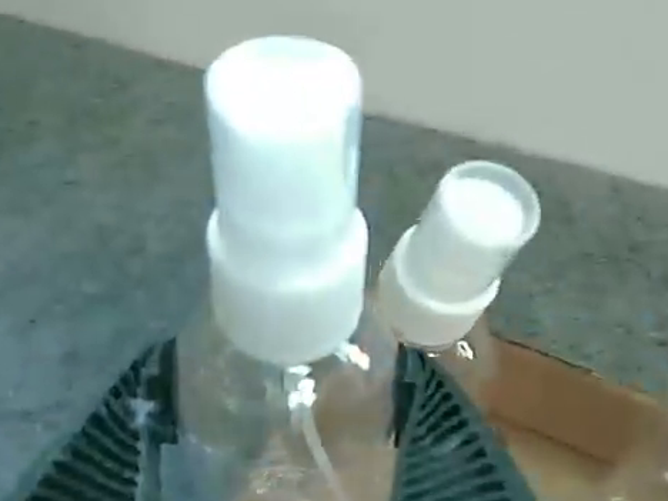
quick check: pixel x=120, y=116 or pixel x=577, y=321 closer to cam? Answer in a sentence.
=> Looking at pixel x=120, y=116 and pixel x=577, y=321, the camera sits closer to pixel x=577, y=321.
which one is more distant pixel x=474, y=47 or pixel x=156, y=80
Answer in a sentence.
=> For pixel x=474, y=47 versus pixel x=156, y=80, the deeper object is pixel x=156, y=80.
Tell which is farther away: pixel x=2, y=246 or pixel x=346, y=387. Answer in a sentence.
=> Seen from the camera, of pixel x=2, y=246 and pixel x=346, y=387 the further one is pixel x=2, y=246.
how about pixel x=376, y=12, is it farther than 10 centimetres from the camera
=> Yes
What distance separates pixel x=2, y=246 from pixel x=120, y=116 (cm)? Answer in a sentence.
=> The direct distance between pixel x=2, y=246 and pixel x=120, y=116 works out to 10.3 centimetres.
